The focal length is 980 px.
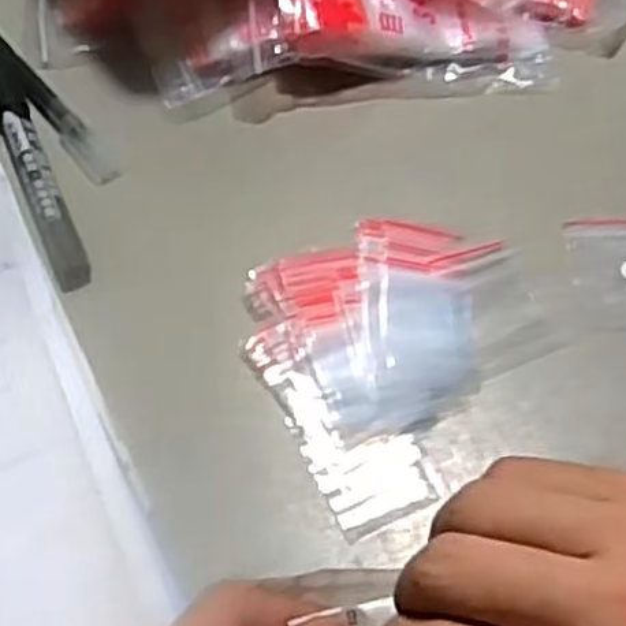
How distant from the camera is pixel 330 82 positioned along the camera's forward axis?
19.51 inches

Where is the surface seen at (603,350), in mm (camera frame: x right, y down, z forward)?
(124, 16, 414)

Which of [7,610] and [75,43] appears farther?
[75,43]

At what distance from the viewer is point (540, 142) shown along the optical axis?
466mm

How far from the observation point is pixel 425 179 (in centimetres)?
46.5

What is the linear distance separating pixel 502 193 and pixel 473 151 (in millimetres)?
27

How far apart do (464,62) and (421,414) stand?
0.19 m

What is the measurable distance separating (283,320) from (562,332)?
0.12 m

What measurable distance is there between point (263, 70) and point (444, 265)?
133 mm

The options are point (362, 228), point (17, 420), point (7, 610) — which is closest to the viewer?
point (7, 610)

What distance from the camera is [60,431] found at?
392 millimetres

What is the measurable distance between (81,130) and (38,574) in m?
0.22

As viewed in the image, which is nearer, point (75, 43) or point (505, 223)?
point (505, 223)

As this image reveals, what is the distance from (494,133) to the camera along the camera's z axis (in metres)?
0.47

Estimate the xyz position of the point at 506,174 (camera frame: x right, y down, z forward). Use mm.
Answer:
(92, -66, 462)

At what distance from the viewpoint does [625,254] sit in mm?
438

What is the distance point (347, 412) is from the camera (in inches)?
15.47

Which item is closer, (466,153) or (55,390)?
(55,390)

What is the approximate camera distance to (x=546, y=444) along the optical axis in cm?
39.4

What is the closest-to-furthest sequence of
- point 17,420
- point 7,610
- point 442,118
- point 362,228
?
point 7,610
point 17,420
point 362,228
point 442,118

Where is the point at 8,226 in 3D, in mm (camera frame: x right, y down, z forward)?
(-136, -39, 441)

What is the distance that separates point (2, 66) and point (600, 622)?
40.2 cm

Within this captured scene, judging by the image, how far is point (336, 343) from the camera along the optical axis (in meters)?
0.41
